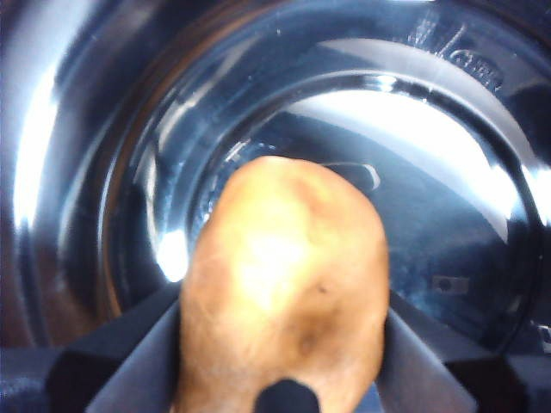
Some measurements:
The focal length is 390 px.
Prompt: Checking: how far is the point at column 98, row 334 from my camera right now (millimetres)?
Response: It's about 87mm away.

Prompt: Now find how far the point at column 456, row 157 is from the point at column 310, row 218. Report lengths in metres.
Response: I get 0.102m.

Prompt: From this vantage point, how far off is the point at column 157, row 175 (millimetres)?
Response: Roughly 149mm from the viewpoint.

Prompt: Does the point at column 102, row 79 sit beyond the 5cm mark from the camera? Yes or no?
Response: yes

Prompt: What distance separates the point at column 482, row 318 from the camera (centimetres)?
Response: That's 16.2cm.

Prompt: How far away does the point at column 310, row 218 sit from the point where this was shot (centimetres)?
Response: Approximately 8.6cm.

